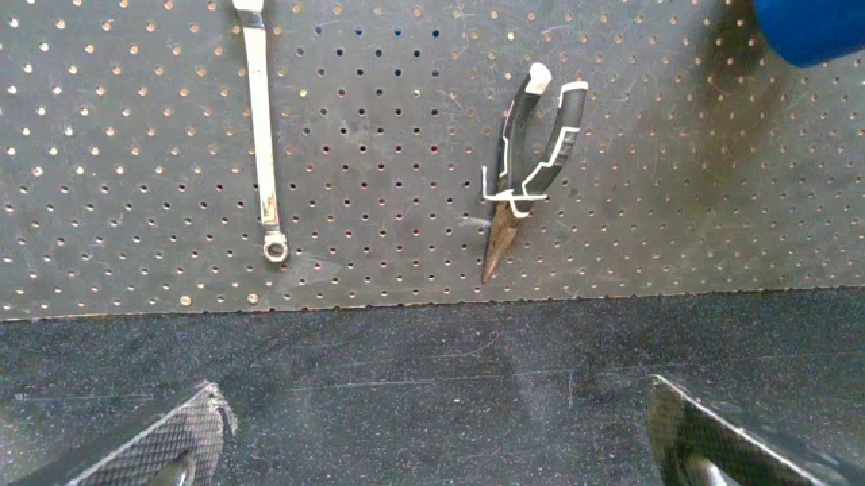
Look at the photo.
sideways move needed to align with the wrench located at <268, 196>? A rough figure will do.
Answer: Left by 12 cm.
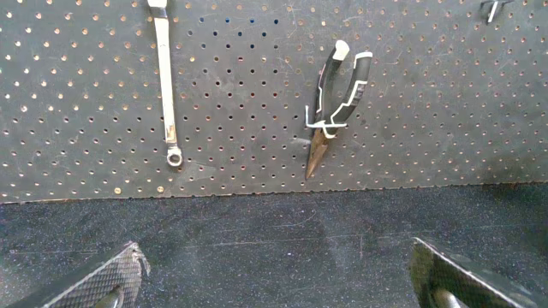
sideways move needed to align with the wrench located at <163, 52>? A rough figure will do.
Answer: Left by 12 cm.
